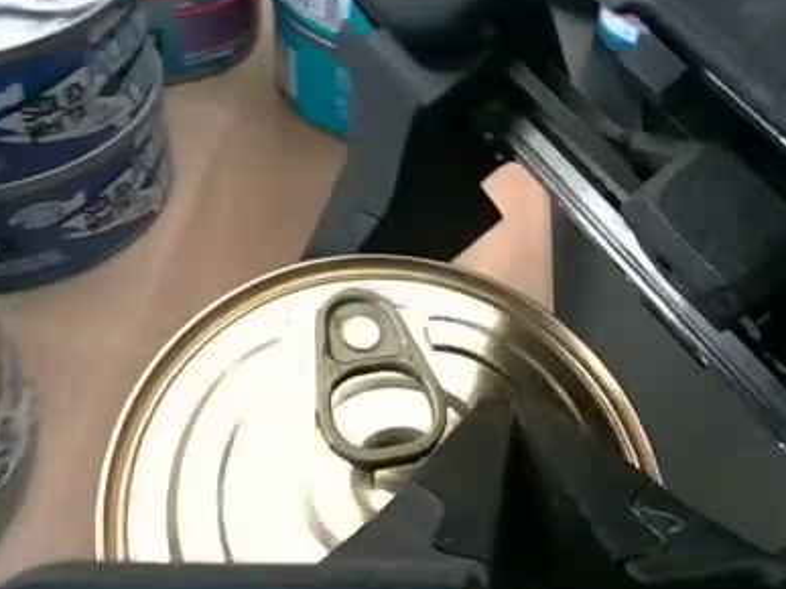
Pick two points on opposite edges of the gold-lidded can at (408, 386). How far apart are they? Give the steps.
Actual size ≈ 7.9 cm
Edge pixels: (104, 463), (581, 344)
Size in the image = √((581 − 104)² + (463 − 344)²) = 492 px
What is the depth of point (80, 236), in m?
0.16
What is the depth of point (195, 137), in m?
0.21
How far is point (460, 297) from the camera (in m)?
0.12
